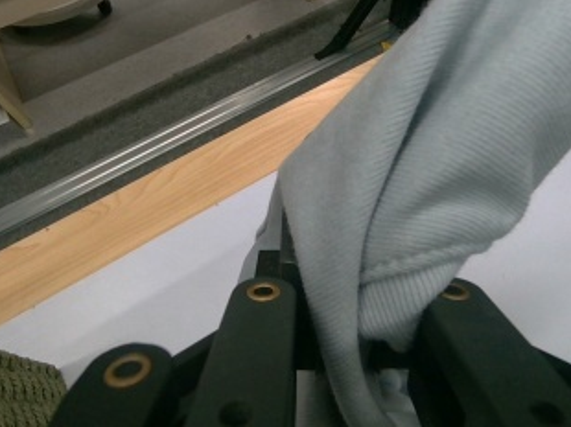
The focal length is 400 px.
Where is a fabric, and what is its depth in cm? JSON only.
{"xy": [409, 181], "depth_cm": 6.7}
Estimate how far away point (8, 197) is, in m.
1.203
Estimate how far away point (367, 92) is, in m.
0.073
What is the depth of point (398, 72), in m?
0.065
